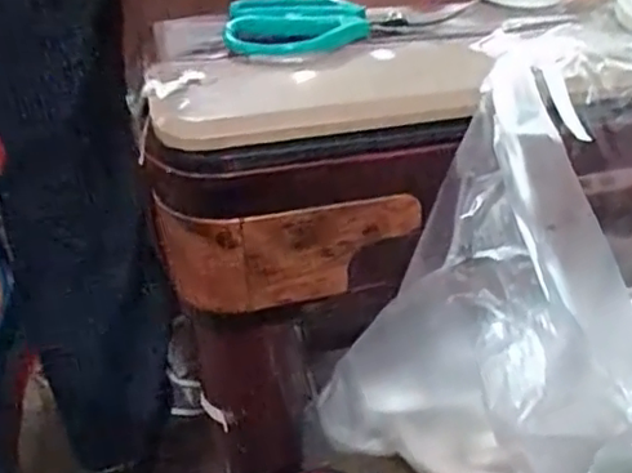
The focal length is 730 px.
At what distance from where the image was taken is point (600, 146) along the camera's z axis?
0.41m

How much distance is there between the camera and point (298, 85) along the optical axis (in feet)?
1.33

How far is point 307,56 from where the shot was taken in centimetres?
41.5

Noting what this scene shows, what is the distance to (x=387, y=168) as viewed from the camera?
1.271 feet

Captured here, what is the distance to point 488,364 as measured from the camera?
330 millimetres

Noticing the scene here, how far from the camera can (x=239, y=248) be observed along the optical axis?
39.6 centimetres

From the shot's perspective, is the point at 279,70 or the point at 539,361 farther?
the point at 279,70

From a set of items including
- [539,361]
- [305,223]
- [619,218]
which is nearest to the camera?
[539,361]

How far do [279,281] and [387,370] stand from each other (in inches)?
3.44

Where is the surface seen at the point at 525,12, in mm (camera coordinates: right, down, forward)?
(134, -143, 452)

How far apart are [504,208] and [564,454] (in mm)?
141

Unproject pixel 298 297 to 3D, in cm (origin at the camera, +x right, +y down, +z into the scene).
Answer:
(-0.9, 3.5, 42.6)

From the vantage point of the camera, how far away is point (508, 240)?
13.69 inches

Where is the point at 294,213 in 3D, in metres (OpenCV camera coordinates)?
(-0.011, -0.013, 0.391)

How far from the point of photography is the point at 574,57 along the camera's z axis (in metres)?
0.41

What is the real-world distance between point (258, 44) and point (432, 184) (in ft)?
0.42

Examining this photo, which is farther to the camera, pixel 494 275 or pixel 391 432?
pixel 391 432

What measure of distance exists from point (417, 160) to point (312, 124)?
0.196 ft

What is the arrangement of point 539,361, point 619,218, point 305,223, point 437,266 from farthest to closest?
1. point 619,218
2. point 305,223
3. point 437,266
4. point 539,361

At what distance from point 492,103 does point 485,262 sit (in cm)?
9.1

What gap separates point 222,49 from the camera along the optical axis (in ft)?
1.39

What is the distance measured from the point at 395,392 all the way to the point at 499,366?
122mm

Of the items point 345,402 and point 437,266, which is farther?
point 345,402
